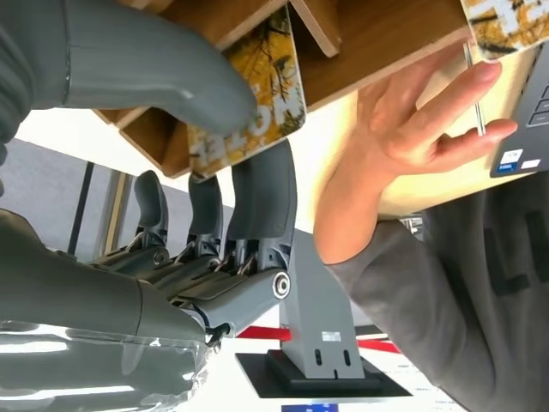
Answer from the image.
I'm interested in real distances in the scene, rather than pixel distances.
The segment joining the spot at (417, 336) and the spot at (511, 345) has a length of 13 cm.
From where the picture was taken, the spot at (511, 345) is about 50 cm away.
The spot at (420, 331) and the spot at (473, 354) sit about 8 cm from each other.
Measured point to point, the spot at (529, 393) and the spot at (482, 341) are 8 cm apart.
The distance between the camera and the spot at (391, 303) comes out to 49 cm.
